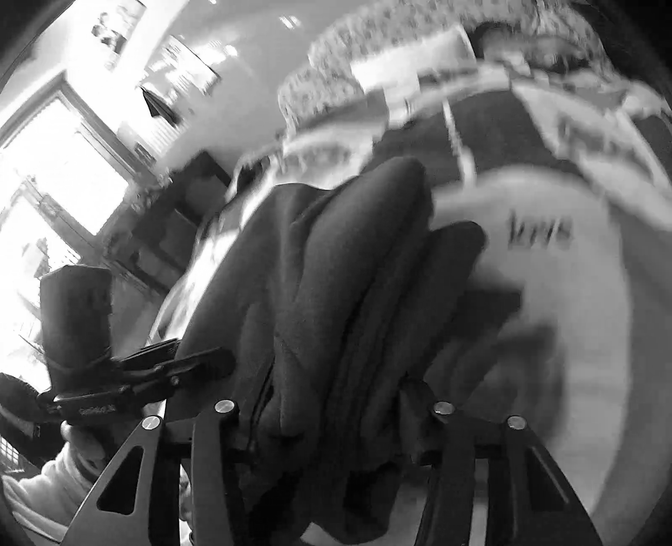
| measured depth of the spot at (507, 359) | 13.6 cm |
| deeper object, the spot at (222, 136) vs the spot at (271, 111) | The spot at (222, 136) |
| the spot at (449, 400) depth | 14.8 cm |
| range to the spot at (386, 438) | 8.9 cm |
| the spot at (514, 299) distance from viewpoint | 14.6 cm |
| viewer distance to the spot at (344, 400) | 8.9 cm |
